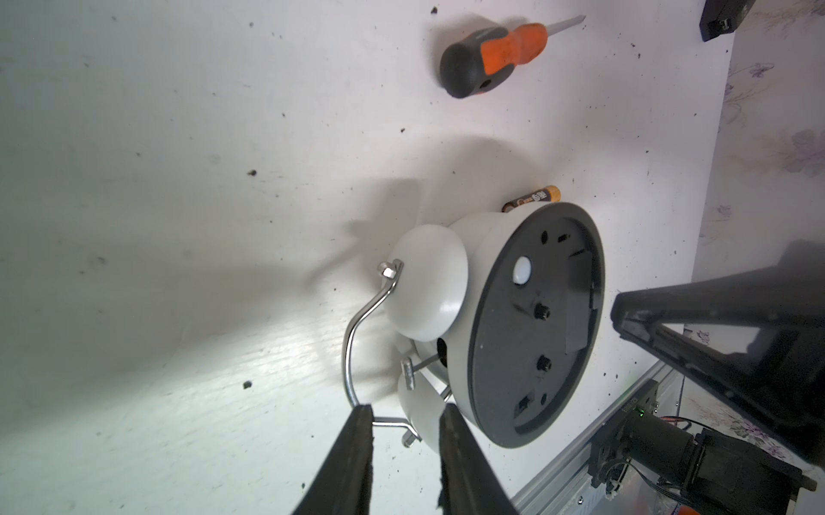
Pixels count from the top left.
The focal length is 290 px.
how much to nudge the hand left or right for the alarm @ (527, 334)
Answer:
2.3 inches right
Question for the scene: gripper goes 3 inches ahead in its facing direction — is the alarm @ (527, 334) still beyond it?
Answer:
no
